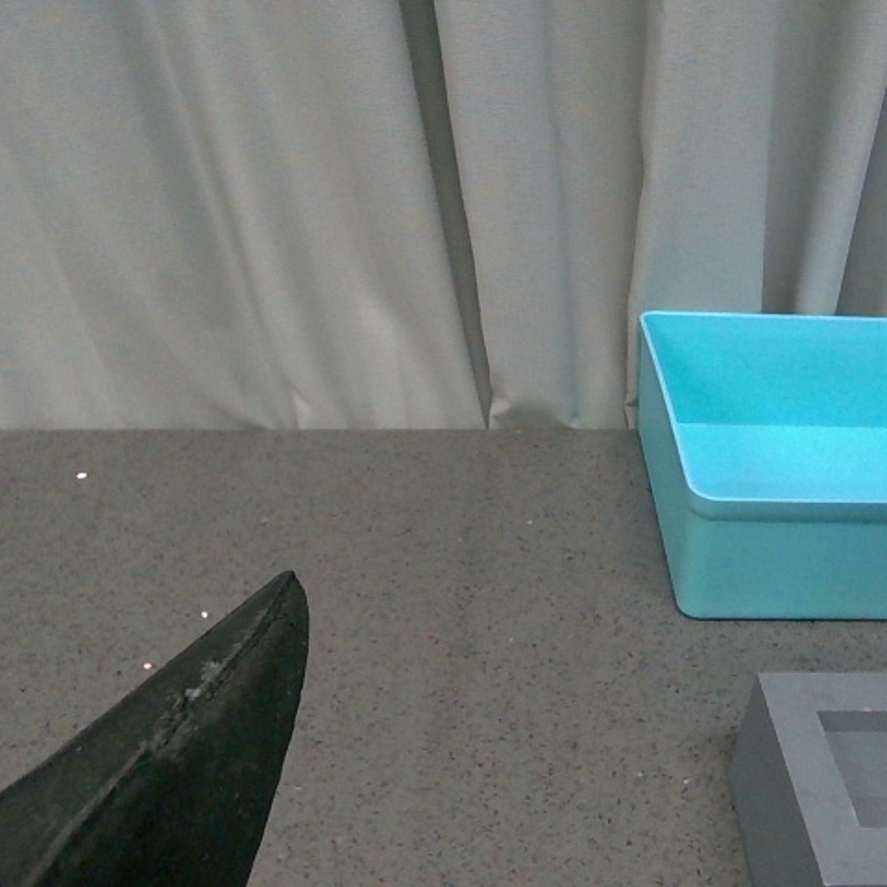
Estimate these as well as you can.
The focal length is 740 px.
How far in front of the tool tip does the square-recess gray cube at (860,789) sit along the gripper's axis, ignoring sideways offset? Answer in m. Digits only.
0.106
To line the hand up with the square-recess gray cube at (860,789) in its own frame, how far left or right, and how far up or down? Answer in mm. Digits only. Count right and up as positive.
(119, -194)
